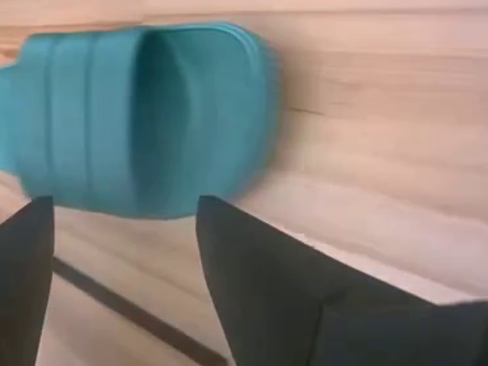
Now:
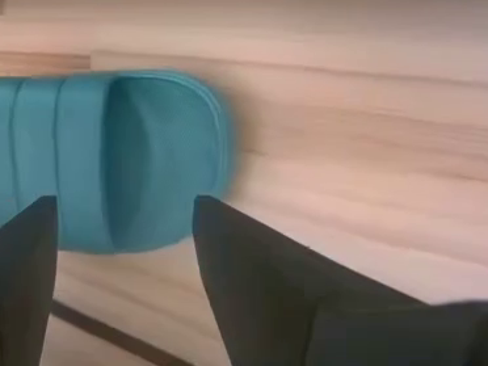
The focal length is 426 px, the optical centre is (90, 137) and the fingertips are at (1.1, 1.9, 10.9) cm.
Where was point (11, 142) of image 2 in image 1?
[45, 97]
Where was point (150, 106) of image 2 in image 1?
[189, 62]
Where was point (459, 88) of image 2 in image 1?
out of view
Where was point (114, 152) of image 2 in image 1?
[148, 110]
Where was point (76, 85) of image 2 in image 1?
[109, 39]
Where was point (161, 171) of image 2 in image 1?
[197, 131]
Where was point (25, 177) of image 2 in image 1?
[57, 138]
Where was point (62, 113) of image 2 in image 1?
[94, 68]
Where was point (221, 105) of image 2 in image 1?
[265, 55]
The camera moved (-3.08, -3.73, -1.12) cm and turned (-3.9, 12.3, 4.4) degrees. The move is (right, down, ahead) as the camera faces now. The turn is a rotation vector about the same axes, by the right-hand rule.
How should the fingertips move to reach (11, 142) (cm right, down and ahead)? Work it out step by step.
In image 1: (45, 97)
Lens distortion: small
Corrected for the turn = (45, 97) rotated by (3.9, -12.3, -4.4) degrees = (-56, 72)
Shift in y = 72 - 142 = -70 px
Pixels from centre = 72 - 137 = -65 px
Depth = (focal length * move down - pixels from centre * move ahead) / shift = (426 * (-3.73) - (-65) * (-1.12)) / (-70) = (-1588.98 - 72.8) / (-70) = -1661.78 / (-70) = 23.7 cm
Right of the camera = (x - centre x) * depth / focal length = (11 - 90) * 23.7 / 426 = -4.4 cm
Down from the camera = (y - centre y) * depth / focal length = (142 - 137) * 23.7 / 426 = 0.3 cm
Offset = (right, down, depth) - fingertips = (-4.4, 0.3, 23.7) - (1.1, 1.9, 10.9) = (-5.5, -1.6, 12.8) cm
Is that point where the fingertips would close? no
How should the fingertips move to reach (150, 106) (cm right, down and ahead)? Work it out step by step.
In image 1: (189, 62)
Lens distortion: small
Corrected for the turn = (189, 62) rotated by (3.9, -12.3, -4.4) degrees = (90, 30)
Shift in y = 30 - 106 = -76 px
Pixels from centre = 30 - 137 = -107 px
Depth = (focal length * move down - pixels from centre * move ahead) / shift = (426 * (-3.73) - (-107) * (-1.12)) / (-76) = (-1588.98 - 119.84) / (-76) = -1708.82 / (-76) = 22.5 cm
Right of the camera = (x - centre x) * depth / focal length = (150 - 90) * 22.5 / 426 = 3.2 cm
Down from the camera = (y - centre y) * depth / focal length = (106 - 137) * 22.5 / 426 = -1.6 cm
Offset = (right, down, depth) - fingertips = (3.2, -1.6, 22.5) - (1.1, 1.9, 10.9) = (2.1, -3.5, 11.6) cm
Is that point where the fingertips would close? no
